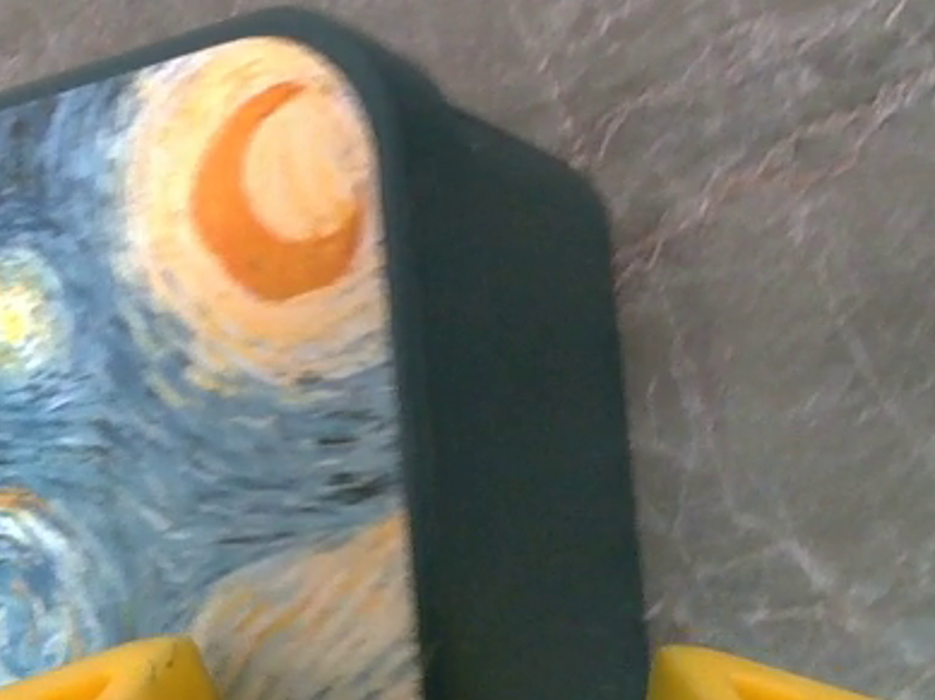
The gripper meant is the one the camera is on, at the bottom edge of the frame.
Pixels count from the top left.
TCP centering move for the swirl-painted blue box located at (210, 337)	2.1 cm left and 3.3 cm up
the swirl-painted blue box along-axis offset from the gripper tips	1.3 cm
